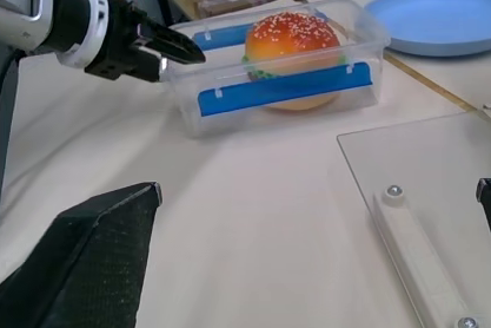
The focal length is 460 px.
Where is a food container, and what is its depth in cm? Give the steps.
Pixel: (219, 93)
Opposite edges: (167, 82), (381, 50)
Apparent span = √((381 − 167)² + (82 − 50)²) = 216 px
True span ≈ 18.1 cm
Distance = focal length × true span / apparent span = 460 × 18.1 / 216 = 38.5 cm
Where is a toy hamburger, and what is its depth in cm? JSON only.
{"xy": [282, 34], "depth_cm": 40.3}
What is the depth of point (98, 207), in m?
0.08
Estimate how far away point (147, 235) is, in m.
0.10
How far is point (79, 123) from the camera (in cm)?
47.5
